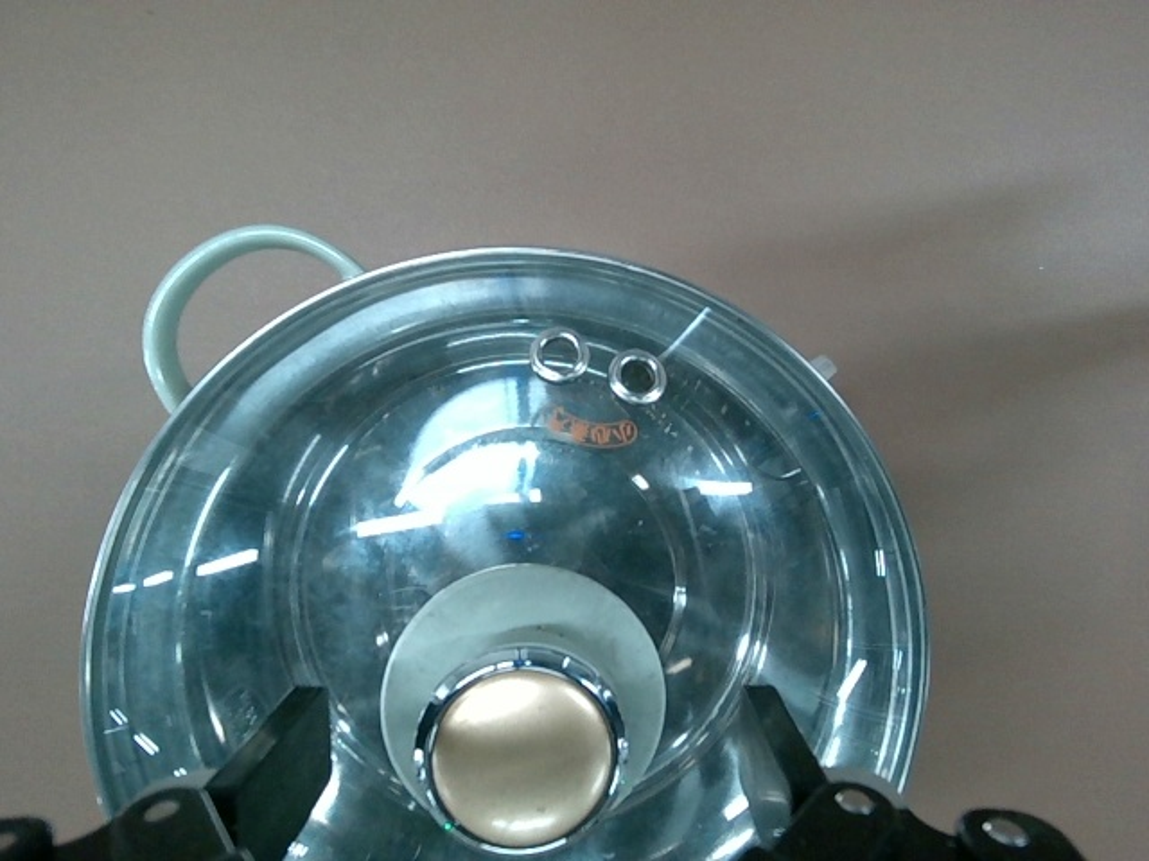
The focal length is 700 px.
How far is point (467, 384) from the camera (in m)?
0.185
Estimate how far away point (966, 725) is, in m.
0.352
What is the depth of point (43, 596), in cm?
32.1
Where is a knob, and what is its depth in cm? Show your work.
Pixel: (523, 756)
Opposite edges: (429, 776), (611, 743)
Size in pixels = sqrt((611 - 429)**2 + (776 - 743)**2) = 185 px
True size ~ 3.6 cm
Distance from the camera = focal length * true size / size in pixels = 700 * 3.6 / 185 = 13.6 cm
